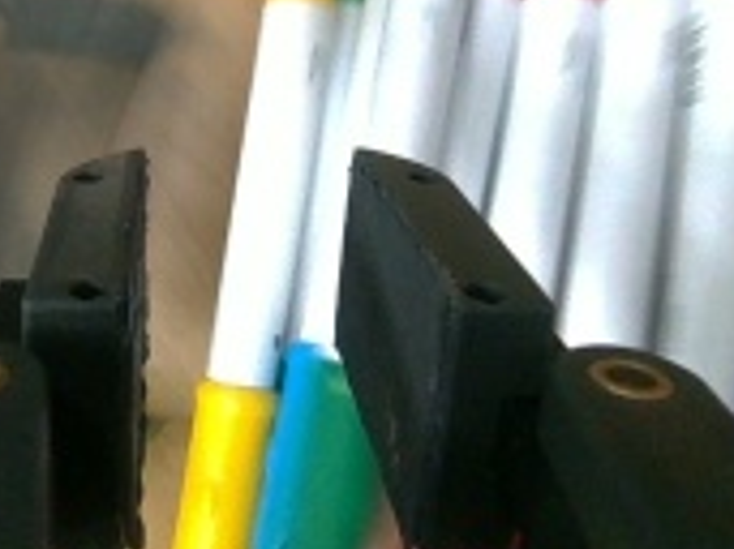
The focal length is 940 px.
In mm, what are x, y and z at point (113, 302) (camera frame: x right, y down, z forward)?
(-21, 2, 75)

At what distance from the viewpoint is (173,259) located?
9.26 inches

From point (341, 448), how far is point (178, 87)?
0.356ft

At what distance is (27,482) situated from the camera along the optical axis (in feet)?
0.193

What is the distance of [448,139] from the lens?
195mm

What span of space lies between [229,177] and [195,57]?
3.4cm

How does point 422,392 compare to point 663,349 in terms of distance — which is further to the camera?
point 663,349

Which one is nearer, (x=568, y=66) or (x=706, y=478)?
(x=706, y=478)

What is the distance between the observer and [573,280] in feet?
0.613

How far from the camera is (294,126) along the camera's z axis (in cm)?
19.2

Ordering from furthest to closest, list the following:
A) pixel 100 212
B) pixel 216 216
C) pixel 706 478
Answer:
pixel 216 216, pixel 100 212, pixel 706 478

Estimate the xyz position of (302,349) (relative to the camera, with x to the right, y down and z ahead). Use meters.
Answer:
(-0.013, 0.015, 0.186)

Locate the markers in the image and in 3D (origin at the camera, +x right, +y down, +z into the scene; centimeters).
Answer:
(624, 212), at (4.5, -1.2, 18.4)

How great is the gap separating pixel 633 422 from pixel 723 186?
118 millimetres

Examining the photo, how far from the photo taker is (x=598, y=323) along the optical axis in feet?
0.601

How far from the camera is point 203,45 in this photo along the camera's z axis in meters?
0.237

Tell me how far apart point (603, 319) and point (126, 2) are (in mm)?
146

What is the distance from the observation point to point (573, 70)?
19.0 centimetres
